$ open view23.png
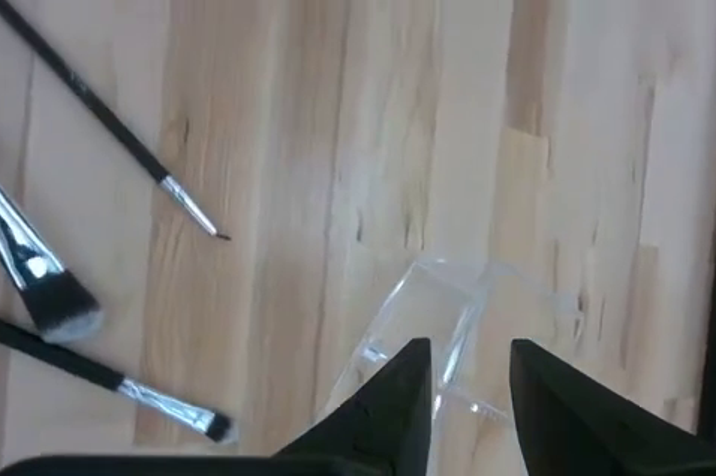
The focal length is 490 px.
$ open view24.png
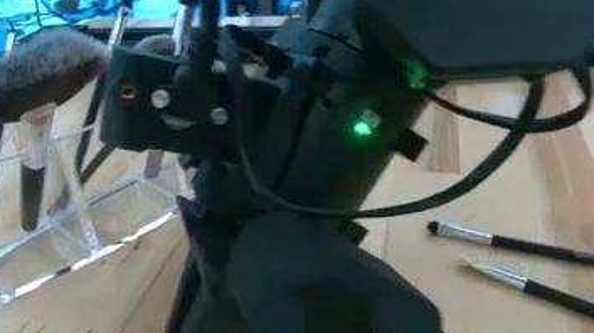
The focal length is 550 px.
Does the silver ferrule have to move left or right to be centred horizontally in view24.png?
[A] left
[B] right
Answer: A
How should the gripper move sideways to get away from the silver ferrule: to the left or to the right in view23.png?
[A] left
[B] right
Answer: B
